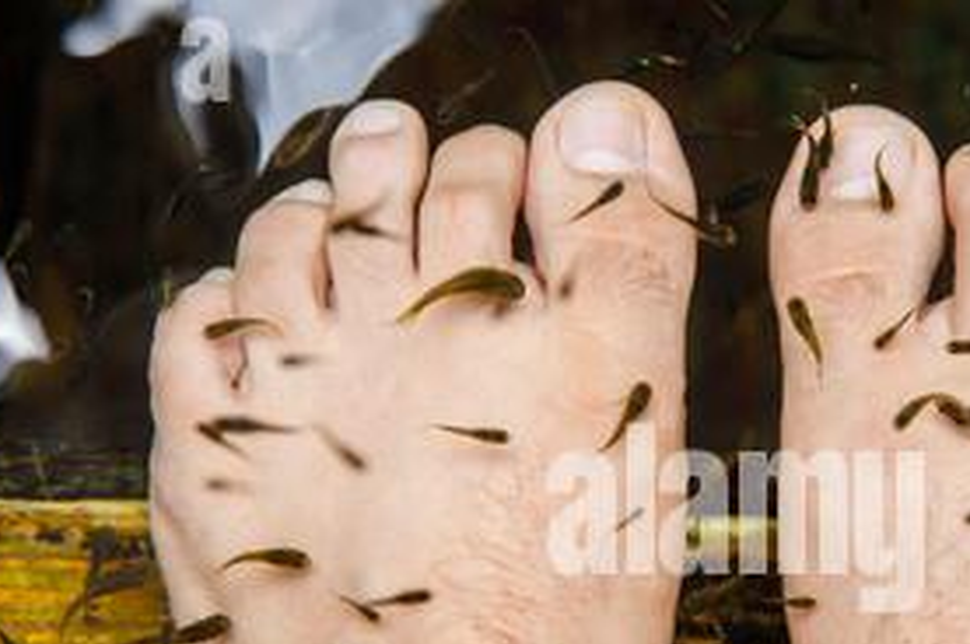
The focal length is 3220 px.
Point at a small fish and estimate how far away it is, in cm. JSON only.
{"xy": [470, 288], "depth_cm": 60.3}
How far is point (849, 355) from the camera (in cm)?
60.7
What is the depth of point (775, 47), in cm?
61.0
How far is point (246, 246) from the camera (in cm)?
61.1
